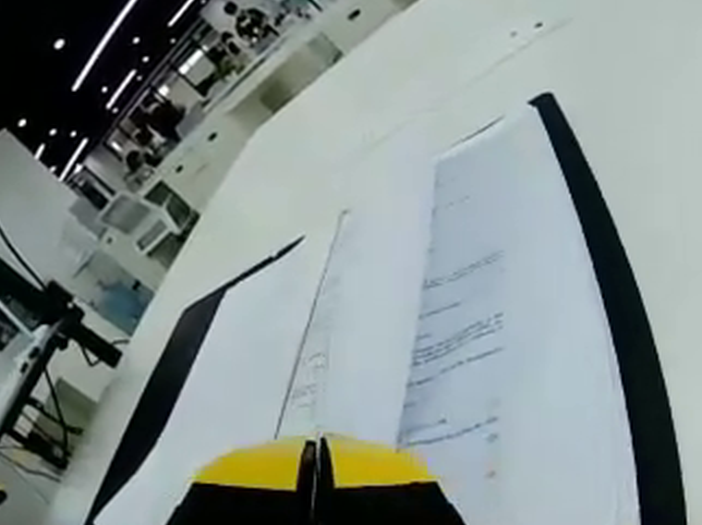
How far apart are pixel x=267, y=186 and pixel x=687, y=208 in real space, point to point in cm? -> approx. 60.5 centimetres
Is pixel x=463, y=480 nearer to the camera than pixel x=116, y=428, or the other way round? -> pixel x=463, y=480
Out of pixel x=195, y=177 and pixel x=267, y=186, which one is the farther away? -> pixel x=195, y=177
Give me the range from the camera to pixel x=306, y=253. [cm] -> approx. 40.5 centimetres
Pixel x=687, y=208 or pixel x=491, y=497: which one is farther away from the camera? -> pixel x=687, y=208
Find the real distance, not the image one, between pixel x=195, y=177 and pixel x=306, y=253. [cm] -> approx. 262.7 centimetres
